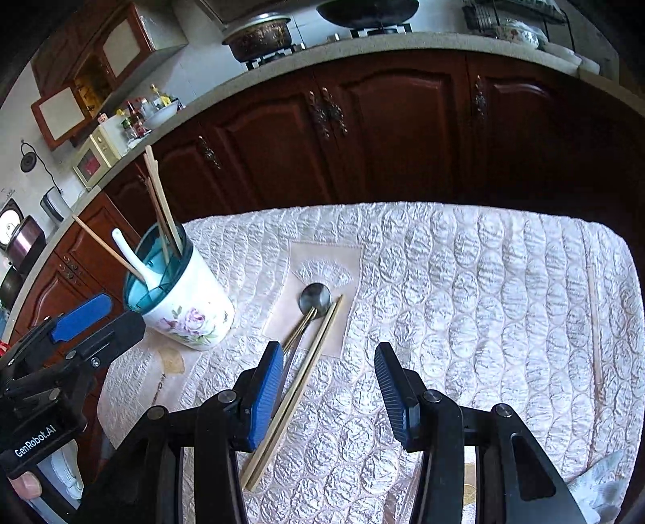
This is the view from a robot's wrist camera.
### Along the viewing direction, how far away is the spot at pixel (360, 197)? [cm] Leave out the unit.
78.2

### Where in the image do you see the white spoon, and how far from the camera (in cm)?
(133, 258), 25.6 cm

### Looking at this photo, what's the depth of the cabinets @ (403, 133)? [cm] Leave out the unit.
57.1

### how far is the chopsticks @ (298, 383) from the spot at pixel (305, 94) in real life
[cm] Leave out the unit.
68.0

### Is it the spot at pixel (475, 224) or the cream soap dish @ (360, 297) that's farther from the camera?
Cream soap dish not found.

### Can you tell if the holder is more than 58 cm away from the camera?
No.

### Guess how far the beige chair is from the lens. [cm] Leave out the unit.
Can't see any beige chair.

